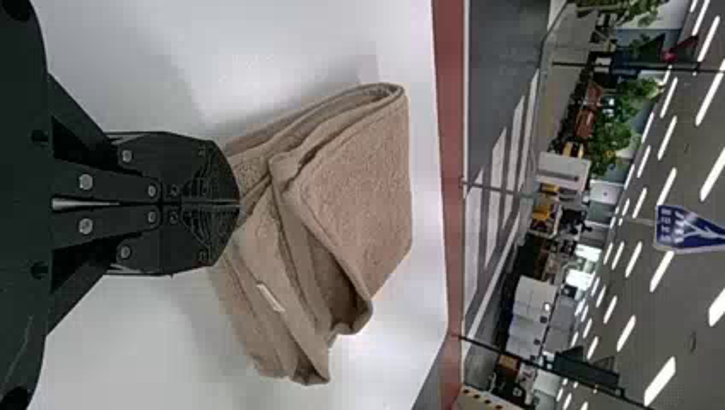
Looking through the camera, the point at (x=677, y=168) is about 7.53 metres away.
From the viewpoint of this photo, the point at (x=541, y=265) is 9.02 metres away.
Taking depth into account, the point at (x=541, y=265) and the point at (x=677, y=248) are 6.94 metres apart.
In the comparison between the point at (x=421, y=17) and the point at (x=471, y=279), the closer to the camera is the point at (x=421, y=17).
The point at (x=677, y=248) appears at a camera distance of 2.54 metres.
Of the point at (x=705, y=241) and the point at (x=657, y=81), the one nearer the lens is the point at (x=705, y=241).
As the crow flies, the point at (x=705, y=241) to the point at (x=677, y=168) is 6.54 metres.
